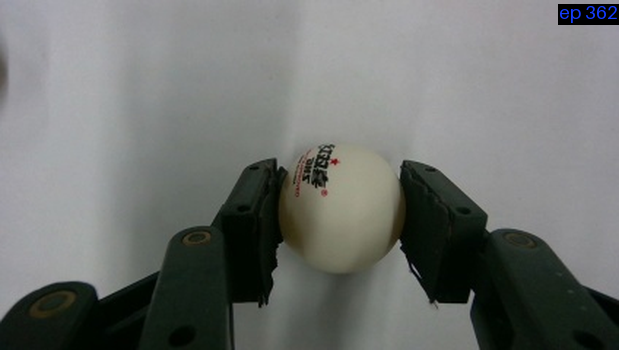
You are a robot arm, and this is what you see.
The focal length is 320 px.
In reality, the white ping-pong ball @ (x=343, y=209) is 1.3 inches wide.
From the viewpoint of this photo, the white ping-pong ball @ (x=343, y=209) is 2.8 inches away.
